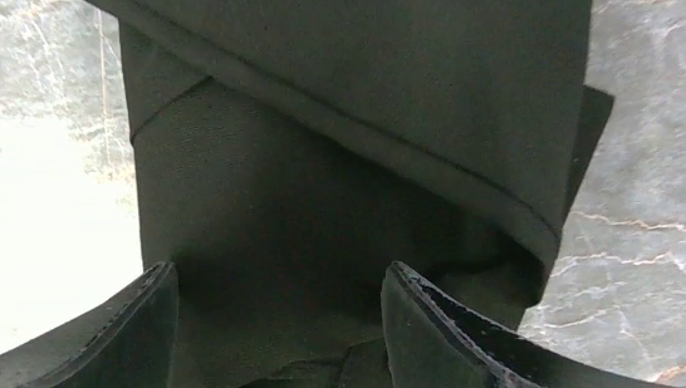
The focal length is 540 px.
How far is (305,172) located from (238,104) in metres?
0.026

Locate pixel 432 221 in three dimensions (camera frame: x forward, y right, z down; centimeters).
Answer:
(15.3, 2.4, 0.8)

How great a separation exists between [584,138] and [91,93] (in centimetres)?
14.6

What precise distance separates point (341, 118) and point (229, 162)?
0.105ft

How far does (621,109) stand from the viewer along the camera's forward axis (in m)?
0.168

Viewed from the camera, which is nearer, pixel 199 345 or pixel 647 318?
pixel 199 345

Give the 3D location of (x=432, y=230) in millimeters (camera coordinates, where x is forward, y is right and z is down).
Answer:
(153, 24, 10)

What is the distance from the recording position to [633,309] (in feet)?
0.565

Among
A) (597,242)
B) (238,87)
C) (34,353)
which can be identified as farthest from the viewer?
(597,242)

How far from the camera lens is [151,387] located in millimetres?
115

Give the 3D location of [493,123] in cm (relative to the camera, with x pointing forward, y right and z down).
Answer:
(14.6, 3.8, -1.8)

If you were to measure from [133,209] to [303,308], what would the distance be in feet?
0.196

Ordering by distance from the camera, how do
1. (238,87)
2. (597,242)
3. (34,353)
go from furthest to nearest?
(597,242) → (238,87) → (34,353)

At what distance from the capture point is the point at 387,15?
14.5 cm

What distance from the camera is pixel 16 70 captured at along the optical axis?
0.154 meters

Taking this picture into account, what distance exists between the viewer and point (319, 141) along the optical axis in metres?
0.147

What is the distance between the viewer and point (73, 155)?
0.515 ft

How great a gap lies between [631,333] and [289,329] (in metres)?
0.104

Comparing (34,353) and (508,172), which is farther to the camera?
(508,172)

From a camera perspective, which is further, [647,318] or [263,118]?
[647,318]

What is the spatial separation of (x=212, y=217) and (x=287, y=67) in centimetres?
4.5

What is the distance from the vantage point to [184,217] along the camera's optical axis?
14.7 cm

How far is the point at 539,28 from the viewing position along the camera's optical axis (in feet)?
0.492
